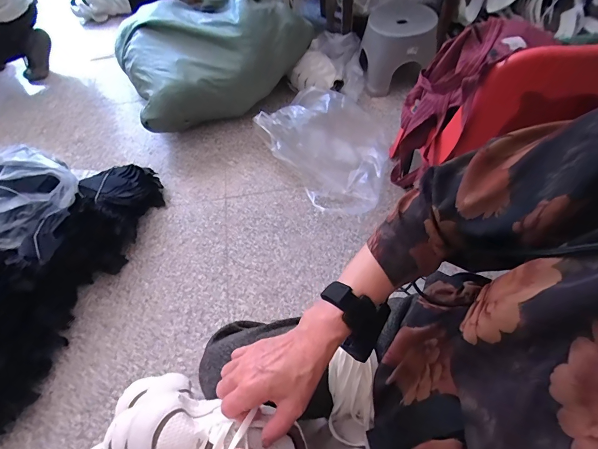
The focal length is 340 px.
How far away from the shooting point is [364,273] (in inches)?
14.10

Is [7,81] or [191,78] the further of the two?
[7,81]

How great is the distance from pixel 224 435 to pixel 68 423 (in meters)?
0.748

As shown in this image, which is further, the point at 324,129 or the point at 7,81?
the point at 7,81

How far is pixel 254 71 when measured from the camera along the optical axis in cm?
133.4

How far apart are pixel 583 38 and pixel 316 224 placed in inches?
50.60

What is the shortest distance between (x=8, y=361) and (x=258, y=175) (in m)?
0.886

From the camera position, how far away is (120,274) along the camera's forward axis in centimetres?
105.9

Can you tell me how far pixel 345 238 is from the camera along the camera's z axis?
1086 millimetres

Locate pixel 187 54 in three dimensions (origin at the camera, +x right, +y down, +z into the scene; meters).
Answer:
(-0.407, -0.620, 1.230)

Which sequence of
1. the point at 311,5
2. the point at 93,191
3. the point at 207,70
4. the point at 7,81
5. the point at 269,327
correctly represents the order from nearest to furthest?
the point at 269,327 < the point at 93,191 < the point at 207,70 < the point at 7,81 < the point at 311,5

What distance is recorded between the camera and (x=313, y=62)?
1.479m

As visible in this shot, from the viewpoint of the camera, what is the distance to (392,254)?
1.161 feet

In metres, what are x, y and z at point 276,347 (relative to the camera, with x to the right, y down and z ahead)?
(-0.024, 0.132, 0.362)

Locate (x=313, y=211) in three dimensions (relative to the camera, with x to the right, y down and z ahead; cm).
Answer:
(5.1, -4.3, 115.0)

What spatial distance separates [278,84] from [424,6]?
76.5 centimetres

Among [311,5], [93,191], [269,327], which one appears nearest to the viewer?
[269,327]

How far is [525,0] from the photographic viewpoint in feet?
5.510

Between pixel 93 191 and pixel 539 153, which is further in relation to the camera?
pixel 93 191

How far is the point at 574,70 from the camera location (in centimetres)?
59.6

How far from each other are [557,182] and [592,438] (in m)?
0.152

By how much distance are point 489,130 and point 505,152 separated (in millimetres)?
570

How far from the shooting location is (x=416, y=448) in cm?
33.7
